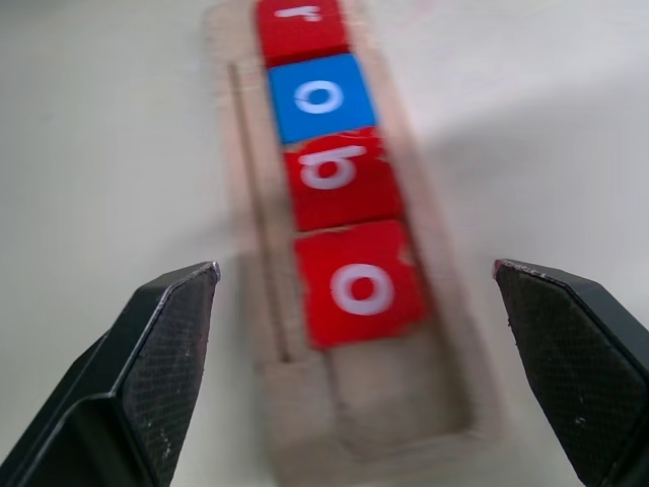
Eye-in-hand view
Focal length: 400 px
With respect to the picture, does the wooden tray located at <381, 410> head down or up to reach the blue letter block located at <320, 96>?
up
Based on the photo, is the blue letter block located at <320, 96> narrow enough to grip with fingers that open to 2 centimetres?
No
